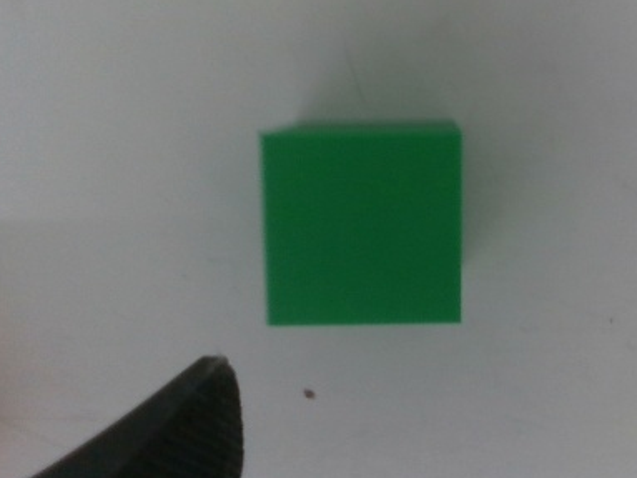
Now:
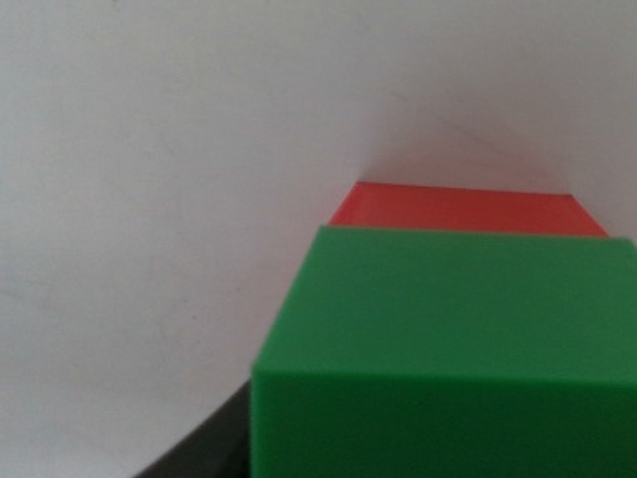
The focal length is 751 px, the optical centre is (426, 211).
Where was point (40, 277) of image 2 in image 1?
out of view
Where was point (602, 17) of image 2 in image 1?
out of view
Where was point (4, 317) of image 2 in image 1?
out of view
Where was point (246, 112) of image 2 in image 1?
out of view
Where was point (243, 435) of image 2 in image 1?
on the gripper
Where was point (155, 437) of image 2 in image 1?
out of view
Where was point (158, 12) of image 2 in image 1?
out of view
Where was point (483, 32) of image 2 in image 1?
out of view
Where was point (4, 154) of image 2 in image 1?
out of view
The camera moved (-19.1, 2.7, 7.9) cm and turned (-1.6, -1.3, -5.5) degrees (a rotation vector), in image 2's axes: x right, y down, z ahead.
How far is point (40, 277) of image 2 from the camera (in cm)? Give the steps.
Same point in image 1: out of view, so can't triangulate
Estimated depth ≈ 17.5 cm
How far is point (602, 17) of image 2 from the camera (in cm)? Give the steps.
Same point in image 1: out of view, so can't triangulate
Estimated depth ≈ 16.0 cm
